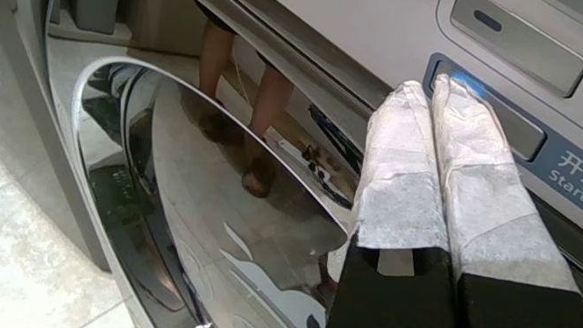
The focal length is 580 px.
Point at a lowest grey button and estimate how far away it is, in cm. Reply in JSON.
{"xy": [488, 23], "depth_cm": 11.5}
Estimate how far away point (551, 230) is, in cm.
13.2
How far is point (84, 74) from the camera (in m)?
0.42
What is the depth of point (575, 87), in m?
0.11
